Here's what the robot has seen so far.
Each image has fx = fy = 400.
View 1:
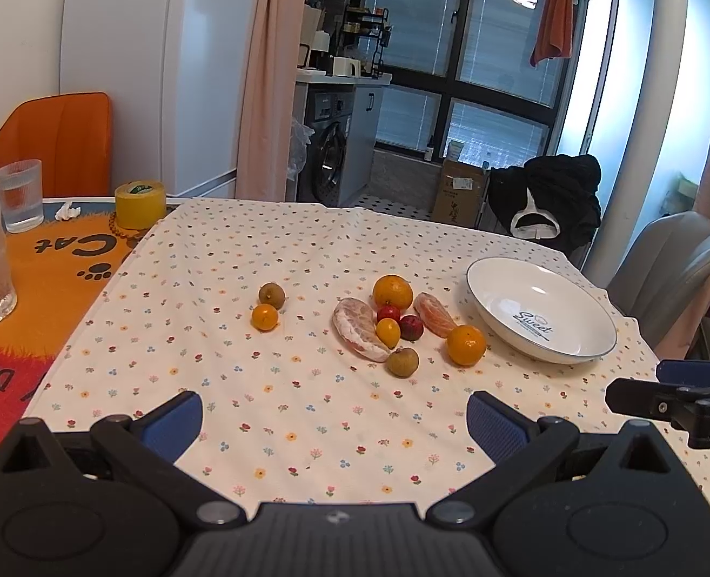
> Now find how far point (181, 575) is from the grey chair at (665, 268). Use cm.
142.9 centimetres
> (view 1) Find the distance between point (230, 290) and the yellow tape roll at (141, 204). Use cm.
22.2 centimetres
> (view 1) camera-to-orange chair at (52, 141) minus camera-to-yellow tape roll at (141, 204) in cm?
35.3 centimetres
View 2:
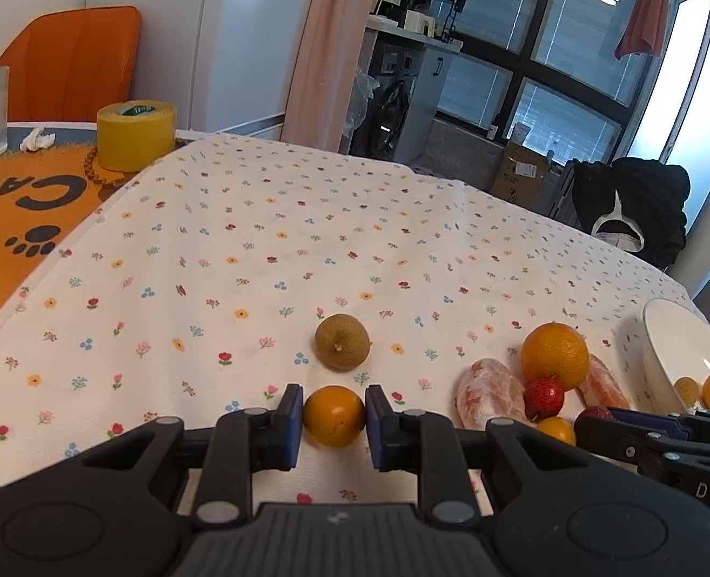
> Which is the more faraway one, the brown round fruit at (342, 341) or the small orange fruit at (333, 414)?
the brown round fruit
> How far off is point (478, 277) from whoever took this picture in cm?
30.7 centimetres
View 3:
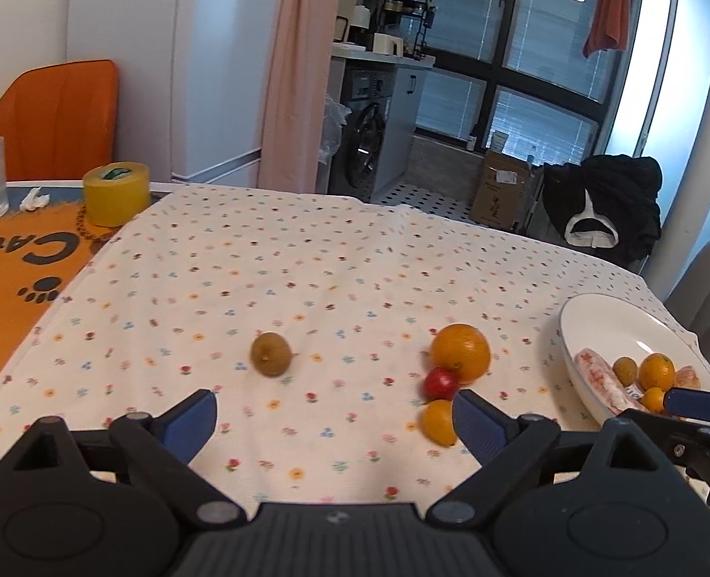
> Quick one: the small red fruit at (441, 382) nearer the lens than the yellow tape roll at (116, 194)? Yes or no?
yes
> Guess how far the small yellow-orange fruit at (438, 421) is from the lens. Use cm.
23.2 centimetres
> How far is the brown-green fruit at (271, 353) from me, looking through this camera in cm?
24.9 centimetres
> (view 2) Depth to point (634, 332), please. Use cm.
30.2 centimetres
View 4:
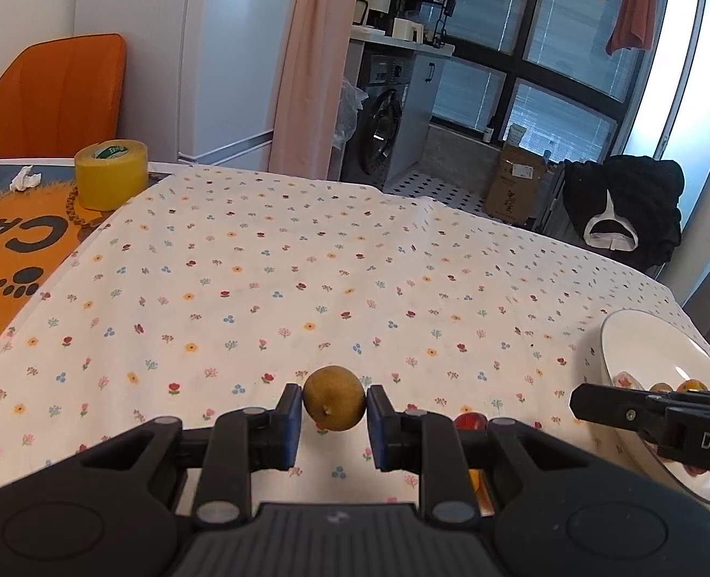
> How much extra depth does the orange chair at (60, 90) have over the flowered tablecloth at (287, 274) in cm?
38.4 centimetres
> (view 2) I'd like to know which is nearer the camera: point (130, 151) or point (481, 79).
point (130, 151)
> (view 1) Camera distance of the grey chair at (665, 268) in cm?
102.0 centimetres
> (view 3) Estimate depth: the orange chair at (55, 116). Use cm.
74.2 centimetres
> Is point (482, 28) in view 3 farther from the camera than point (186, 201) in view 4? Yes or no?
yes
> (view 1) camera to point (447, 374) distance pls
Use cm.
37.1 centimetres
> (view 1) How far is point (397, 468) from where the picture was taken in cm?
27.2 centimetres
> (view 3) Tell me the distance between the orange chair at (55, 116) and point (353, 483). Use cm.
108.0 centimetres
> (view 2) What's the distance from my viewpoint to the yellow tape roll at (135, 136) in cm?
30.0 centimetres
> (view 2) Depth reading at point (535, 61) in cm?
215.1 centimetres
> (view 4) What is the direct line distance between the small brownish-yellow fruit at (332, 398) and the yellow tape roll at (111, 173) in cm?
32.3 centimetres
